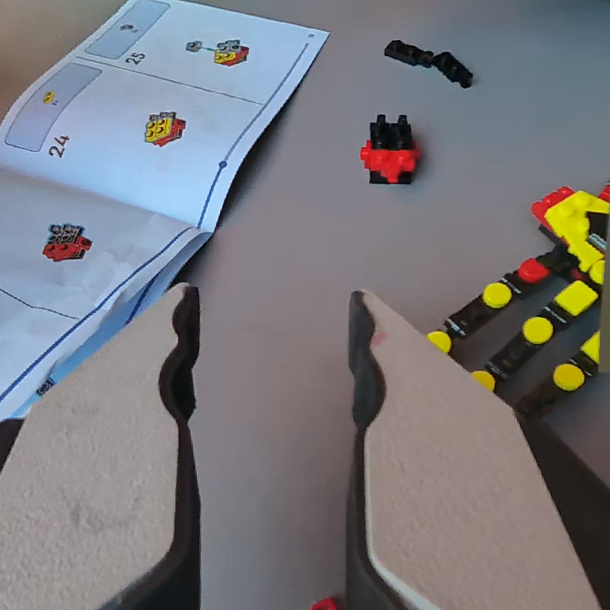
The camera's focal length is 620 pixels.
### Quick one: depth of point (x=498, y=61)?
Around 293mm.

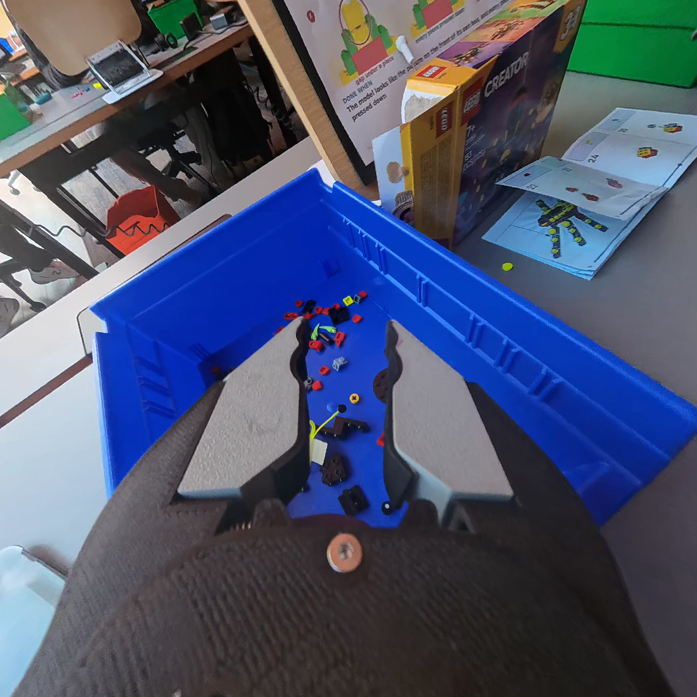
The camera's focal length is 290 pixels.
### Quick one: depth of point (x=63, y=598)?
Around 48mm.

